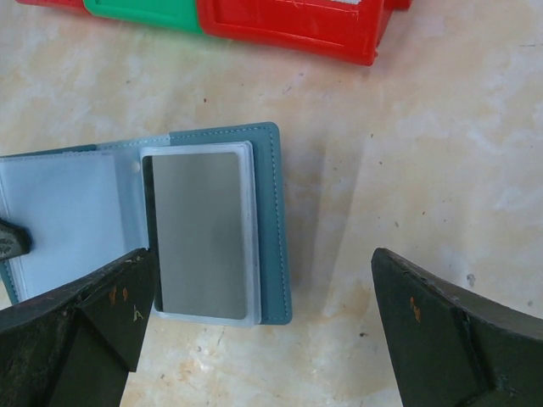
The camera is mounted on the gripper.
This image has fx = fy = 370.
Measure the point at (327, 335) to the point at (227, 90), straight line. In mm, please. ~177 millimeters
Can you estimate how far the point at (239, 326) is from the point at (55, 343) in mm? ~117 millimeters
Estimate the extra distance from the camera to the point at (92, 225) compared with the point at (439, 296). In mm, please. ~97 millimeters
Is the point at (327, 335) at less than 400 millimeters from the camera? Reply YES or NO. YES
What is the distance between the camera and the point at (25, 84) in mm? ~362 millimeters
